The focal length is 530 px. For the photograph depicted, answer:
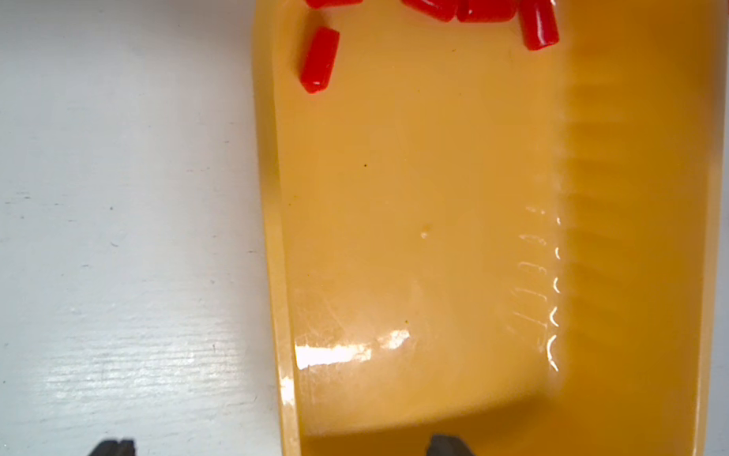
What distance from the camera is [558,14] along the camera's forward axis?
23.6 cm

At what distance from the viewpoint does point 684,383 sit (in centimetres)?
23.6

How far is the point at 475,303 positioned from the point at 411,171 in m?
0.068

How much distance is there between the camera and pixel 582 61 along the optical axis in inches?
9.47

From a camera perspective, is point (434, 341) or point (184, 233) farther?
point (434, 341)

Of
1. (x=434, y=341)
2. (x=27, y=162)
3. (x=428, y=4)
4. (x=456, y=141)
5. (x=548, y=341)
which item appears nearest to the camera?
(x=27, y=162)

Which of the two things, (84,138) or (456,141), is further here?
(456,141)

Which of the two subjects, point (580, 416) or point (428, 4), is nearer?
point (428, 4)

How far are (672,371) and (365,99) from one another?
6.22 inches

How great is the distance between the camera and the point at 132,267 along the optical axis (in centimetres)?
20.2

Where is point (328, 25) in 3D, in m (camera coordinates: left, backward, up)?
(0.015, -0.203, 0.075)

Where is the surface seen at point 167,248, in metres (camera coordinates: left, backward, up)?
(0.080, -0.205, -0.007)

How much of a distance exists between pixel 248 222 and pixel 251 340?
4.8 centimetres

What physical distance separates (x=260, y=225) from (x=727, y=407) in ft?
0.937

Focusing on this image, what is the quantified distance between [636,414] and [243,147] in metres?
0.196

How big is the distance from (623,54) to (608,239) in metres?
0.073

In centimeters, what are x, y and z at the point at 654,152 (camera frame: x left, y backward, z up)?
(-11.1, -22.6, 2.9)

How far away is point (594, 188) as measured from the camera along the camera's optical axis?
24.9 cm

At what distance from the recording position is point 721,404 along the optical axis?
0.338m

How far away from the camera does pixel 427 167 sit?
0.767 ft

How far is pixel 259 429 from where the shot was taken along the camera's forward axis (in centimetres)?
23.9

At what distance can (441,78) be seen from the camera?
0.226 meters

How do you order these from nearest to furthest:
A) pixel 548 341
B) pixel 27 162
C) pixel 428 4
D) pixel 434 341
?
pixel 27 162 → pixel 428 4 → pixel 434 341 → pixel 548 341
